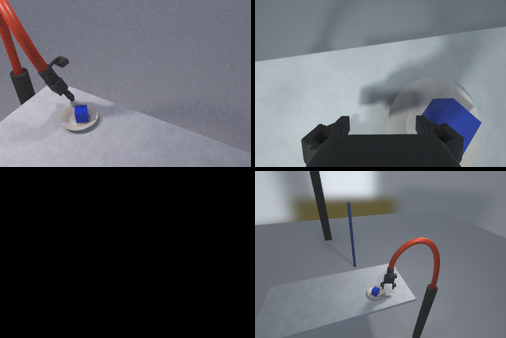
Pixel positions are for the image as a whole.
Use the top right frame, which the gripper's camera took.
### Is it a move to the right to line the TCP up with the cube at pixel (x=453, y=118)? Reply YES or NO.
YES.

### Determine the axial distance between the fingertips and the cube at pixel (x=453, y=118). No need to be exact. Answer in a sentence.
Counting only the direction the gripper points, the cube at pixel (x=453, y=118) is ahead of the jaw tips by 2 cm.

